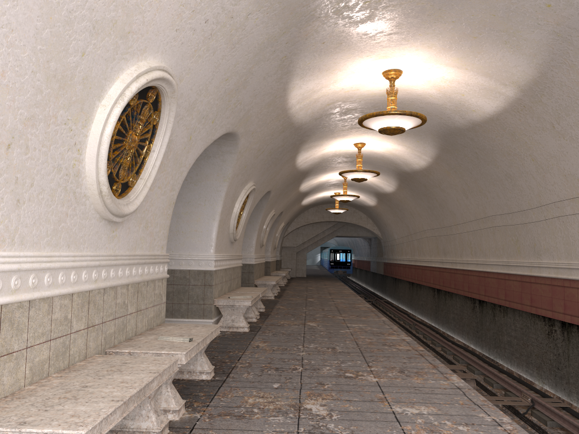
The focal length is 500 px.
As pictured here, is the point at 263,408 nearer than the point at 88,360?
No

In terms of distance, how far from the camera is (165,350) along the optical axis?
3.81 meters

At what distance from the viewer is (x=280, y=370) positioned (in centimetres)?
542

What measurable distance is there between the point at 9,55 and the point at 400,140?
996cm

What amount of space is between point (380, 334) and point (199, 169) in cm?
390

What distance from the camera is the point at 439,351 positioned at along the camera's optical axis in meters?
12.4

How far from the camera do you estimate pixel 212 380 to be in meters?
4.94

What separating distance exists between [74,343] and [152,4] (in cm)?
224

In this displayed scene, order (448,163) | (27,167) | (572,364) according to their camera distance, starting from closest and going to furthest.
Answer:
(27,167)
(572,364)
(448,163)

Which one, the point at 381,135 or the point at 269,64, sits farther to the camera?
the point at 381,135

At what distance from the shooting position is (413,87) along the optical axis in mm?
8085

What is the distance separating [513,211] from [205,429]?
26.0 ft

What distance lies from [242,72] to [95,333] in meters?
3.04

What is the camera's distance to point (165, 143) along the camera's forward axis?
430 centimetres

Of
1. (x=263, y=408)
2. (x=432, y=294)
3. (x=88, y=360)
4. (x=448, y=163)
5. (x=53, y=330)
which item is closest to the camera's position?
(x=53, y=330)

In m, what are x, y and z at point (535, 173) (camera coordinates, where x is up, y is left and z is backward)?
(0.71, -4.00, -8.14)

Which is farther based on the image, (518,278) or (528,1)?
(518,278)

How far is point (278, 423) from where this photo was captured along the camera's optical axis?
371 centimetres

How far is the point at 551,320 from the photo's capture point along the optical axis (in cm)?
859

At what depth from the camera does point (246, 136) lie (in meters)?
7.24

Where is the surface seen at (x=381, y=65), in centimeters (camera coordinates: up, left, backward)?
(218, -132, -723)

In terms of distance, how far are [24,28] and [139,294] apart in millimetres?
2719

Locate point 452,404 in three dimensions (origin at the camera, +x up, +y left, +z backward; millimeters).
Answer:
(-1606, -1389, -4284)
